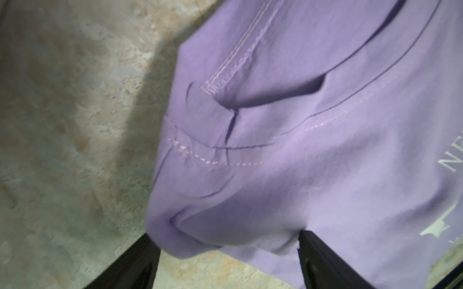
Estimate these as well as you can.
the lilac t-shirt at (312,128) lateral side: right
